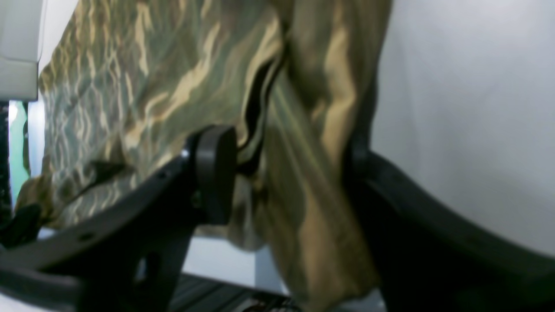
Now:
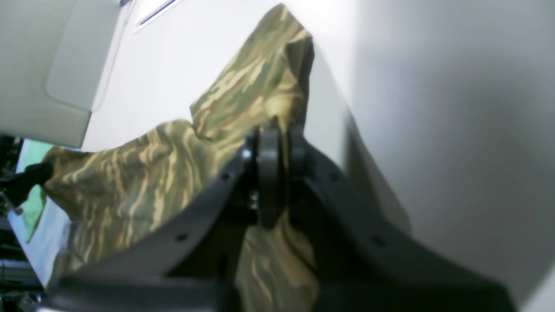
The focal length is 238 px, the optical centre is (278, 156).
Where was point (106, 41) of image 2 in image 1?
out of view
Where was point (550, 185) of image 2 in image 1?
out of view
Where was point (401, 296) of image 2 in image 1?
on the gripper
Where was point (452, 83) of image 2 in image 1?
out of view
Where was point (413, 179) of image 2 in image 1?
out of view
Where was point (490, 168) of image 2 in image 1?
out of view
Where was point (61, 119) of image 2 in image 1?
[6, 70]
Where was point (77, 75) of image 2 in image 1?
[6, 23]
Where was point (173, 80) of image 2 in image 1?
out of view
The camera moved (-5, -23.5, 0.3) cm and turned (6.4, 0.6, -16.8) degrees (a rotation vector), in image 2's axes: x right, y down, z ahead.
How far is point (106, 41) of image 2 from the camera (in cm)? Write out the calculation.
Match in image 1: out of view, so can't triangulate
Estimated depth: about 63.9 cm
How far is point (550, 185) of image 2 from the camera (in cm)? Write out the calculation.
Match in image 1: out of view, so can't triangulate
Estimated depth: about 12.5 cm
